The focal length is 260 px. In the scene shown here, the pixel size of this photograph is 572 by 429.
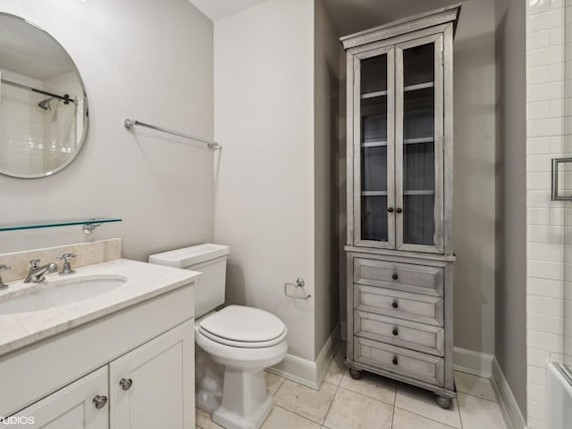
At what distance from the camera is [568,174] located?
1.14 meters

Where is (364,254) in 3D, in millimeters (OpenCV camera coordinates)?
(482, 250, 1650)

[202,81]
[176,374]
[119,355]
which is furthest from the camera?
[202,81]

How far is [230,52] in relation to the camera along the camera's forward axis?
1871 mm

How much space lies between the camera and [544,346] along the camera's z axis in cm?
118

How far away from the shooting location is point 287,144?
5.52ft

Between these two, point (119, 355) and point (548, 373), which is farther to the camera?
point (548, 373)

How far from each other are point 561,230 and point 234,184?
5.62 ft

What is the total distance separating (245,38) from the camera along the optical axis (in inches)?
71.3

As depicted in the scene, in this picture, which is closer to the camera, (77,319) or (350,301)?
(77,319)

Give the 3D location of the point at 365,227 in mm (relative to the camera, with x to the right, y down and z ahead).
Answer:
(493, 82, 1665)

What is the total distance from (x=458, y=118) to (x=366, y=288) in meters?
1.30

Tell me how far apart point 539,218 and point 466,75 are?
1.12 metres

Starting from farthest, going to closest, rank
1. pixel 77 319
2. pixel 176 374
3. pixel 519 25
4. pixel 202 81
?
pixel 202 81 > pixel 519 25 > pixel 176 374 > pixel 77 319

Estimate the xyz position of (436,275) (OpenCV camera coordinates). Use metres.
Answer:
(0.83, 0.34, 1.49)

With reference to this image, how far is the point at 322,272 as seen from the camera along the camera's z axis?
1.77 metres

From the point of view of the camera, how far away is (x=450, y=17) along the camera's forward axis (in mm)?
1409

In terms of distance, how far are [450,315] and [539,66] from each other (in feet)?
4.08

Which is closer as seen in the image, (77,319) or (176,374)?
(77,319)

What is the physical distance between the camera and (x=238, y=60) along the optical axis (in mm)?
1843

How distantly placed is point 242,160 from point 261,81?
54 centimetres

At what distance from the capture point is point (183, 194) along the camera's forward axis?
5.57ft

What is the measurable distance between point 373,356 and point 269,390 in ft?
2.19
